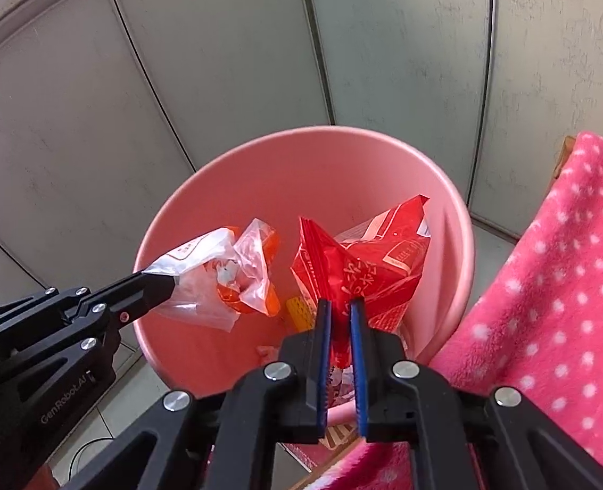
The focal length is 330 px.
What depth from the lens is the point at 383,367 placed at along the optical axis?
0.083 m

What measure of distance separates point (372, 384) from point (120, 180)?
525mm

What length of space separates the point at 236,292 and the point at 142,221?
18.16 inches

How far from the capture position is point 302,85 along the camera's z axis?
0.648 m

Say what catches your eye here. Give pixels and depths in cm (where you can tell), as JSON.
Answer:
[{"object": "red foil snack packet", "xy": [371, 268], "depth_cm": 13.3}, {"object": "yellow ribbed scrap", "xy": [299, 307]}]

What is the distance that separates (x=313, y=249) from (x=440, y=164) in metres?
0.586

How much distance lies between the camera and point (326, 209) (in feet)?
1.006

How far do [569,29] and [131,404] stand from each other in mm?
1051

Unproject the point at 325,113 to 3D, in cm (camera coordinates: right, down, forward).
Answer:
(5.4, -31.6, 74.4)

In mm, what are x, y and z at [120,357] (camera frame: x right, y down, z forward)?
(-404, 248, 613)

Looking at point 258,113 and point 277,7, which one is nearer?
point 277,7

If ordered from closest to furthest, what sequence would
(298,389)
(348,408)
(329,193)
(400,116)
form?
(298,389)
(348,408)
(329,193)
(400,116)

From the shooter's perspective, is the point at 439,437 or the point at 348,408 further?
the point at 348,408

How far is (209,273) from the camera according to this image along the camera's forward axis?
0.526 ft

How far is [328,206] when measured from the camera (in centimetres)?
30.4

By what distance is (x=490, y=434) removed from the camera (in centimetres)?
5.9

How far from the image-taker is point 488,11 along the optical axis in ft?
1.047

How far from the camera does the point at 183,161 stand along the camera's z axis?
54.6 centimetres
